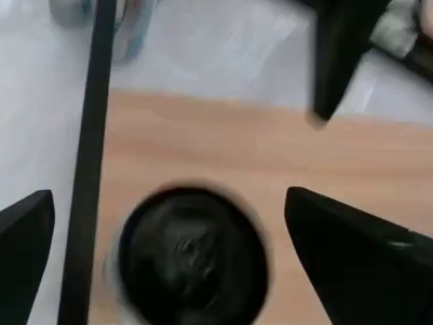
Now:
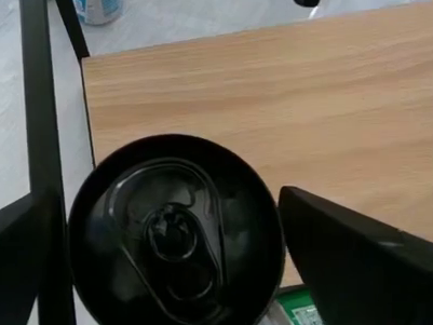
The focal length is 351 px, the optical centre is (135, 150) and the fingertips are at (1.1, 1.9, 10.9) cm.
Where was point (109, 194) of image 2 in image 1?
[155, 214]
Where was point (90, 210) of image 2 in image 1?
[138, 221]
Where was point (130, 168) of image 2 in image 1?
[171, 200]
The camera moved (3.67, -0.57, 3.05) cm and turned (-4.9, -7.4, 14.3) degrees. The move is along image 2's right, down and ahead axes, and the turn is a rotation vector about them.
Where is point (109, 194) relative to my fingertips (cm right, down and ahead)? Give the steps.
Same point in image 1: (155, 214)
Lens distortion: small
Corrected for the turn = (155, 214) rotated by (4.9, 7.4, -14.3) degrees = (212, 172)
Parallax in x = 212 - 109 = 103 px
Pixels from centre = 212 - 135 = 77 px
Depth = (focal length · move right - pixels from centre · move ahead) / parallax = (351 · 3.67 - 77 · 3.05) / 103 = (1288.17 - 234.85) / 103 = 1053.32 / 103 = 10.2 cm
Right of the camera = (x - centre x) · depth / focal length = (109 - 135) · 10.2 / 351 = -0.8 cm
Down from the camera = (y - centre y) · depth / focal length = (194 - 150) · 10.2 / 351 = 1.3 cm
From the fingertips = (right, down, depth) - fingertips = (-0.8, 1.3, 10.2) - (1.1, 1.9, 10.9) = (-1.9, -0.6, -0.7) cm
Would the fingertips close on that exact spot? yes
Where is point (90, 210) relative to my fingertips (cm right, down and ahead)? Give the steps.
Same point in image 1: (138, 221)
Lens distortion: small
Corrected for the turn = (138, 221) rotated by (4.9, 7.4, -14.3) degrees = (197, 183)
Parallax in x = 197 - 90 = 107 px
Pixels from centre = 197 - 135 = 62 px
Depth = (focal length · move right - pixels from centre · move ahead) / parallax = (351 · 3.67 - 62 · 3.05) / 107 = (1288.17 - 189.1) / 107 = 1099.07 / 107 = 10.3 cm
Right of the camera = (x - centre x) · depth / focal length = (90 - 135) · 10.3 / 351 = -1.3 cm
Down from the camera = (y - centre y) · depth / focal length = (210 - 150) · 10.3 / 351 = 1.8 cm
From the fingertips = (right, down, depth) - fingertips = (-1.3, 1.8, 10.3) - (1.1, 1.9, 10.9) = (-2.4, -0.1, -0.6) cm
Would the fingertips close on that exact spot? maybe
